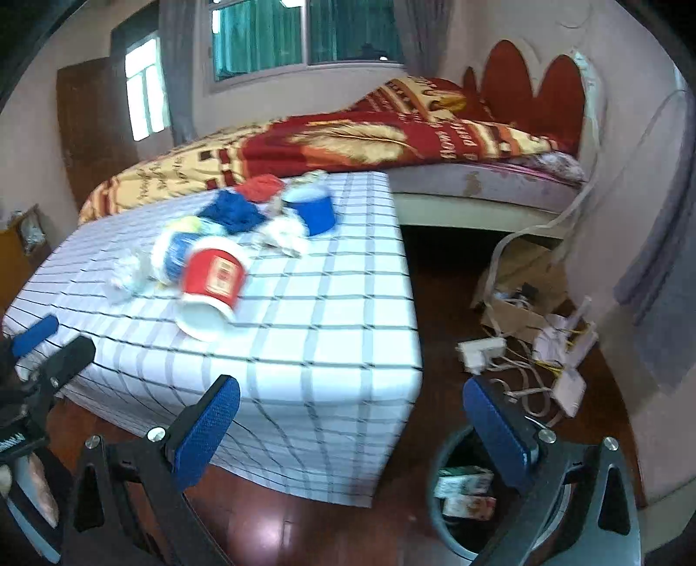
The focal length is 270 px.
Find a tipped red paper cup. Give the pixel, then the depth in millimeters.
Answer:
(213, 279), 208 millimeters

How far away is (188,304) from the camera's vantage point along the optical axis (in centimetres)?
19.2

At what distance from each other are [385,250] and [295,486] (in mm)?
479

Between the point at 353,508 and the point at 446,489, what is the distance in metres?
0.20

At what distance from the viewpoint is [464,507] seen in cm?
38.1

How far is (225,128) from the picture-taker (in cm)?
165.6

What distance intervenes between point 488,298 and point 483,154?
41.4cm

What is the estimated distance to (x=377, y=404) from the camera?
0.20 m

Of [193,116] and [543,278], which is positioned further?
[193,116]

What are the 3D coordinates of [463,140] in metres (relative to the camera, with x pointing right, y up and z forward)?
(0.293, 0.417, 0.562)

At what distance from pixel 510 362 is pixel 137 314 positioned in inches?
33.64

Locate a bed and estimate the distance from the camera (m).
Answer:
(348,135), 0.591 m

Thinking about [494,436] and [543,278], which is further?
[543,278]

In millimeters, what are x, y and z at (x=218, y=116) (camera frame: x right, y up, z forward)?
(-1081, 1503, 1601)

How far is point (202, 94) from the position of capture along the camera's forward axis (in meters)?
1.46

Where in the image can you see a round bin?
[440, 514]

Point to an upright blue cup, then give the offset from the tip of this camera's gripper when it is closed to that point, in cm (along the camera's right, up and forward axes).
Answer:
(316, 209), offset (-4.6, 15.4, 20.1)

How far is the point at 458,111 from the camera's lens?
40.24 inches

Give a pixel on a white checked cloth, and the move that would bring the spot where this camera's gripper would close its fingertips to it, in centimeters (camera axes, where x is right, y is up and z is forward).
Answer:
(331,314), offset (-1.8, 2.4, 10.7)

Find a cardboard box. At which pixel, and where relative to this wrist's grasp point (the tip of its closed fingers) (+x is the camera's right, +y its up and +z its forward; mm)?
[518,296], offset (593, 49, 685)

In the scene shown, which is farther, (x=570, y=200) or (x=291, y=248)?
(x=570, y=200)

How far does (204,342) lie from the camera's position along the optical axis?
217mm

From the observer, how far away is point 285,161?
1.942 ft
